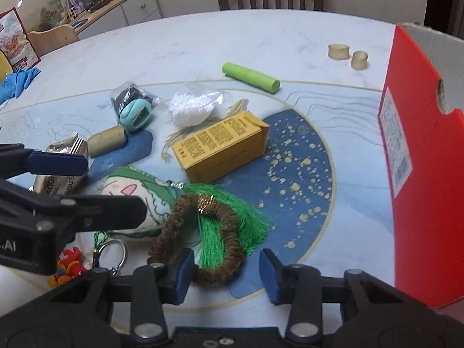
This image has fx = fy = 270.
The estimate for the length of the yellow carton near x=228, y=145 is 7.7 centimeters.
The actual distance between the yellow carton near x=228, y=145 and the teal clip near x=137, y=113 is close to 12.6 centimeters.
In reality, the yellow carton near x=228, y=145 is 4.2 centimeters wide.
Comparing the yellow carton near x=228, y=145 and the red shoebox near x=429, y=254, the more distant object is the yellow carton.
